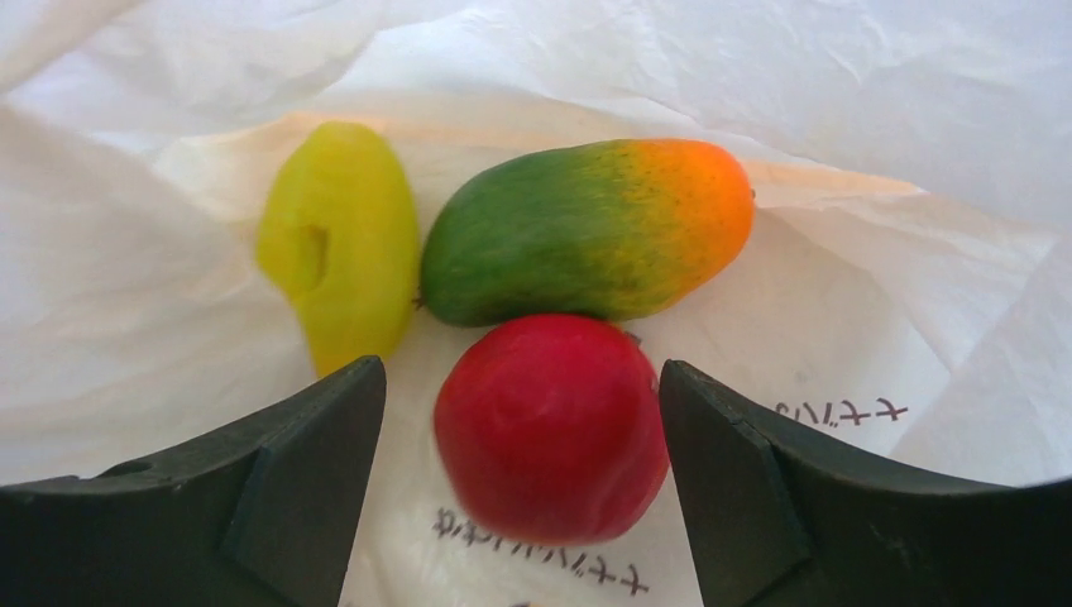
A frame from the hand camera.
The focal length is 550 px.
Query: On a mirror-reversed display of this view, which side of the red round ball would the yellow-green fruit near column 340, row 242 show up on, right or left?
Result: right
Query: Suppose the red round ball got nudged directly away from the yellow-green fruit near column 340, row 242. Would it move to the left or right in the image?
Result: right
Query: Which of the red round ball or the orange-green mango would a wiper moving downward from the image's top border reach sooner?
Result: the orange-green mango
